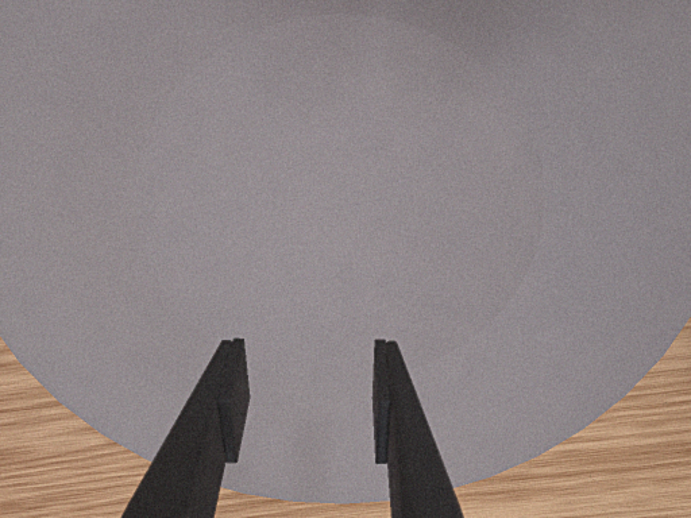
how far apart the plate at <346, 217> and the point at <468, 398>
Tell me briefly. Estimated: 9.4 cm.
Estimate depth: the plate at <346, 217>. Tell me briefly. Estimated at 20.5 cm.
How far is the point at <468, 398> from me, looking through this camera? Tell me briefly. About 24.1 cm.
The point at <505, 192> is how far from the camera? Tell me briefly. About 20.1 cm.
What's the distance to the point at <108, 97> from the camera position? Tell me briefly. Estimated at 17.9 cm.
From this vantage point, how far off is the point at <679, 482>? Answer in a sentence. The point at <679, 482> sits about 28.5 cm away.
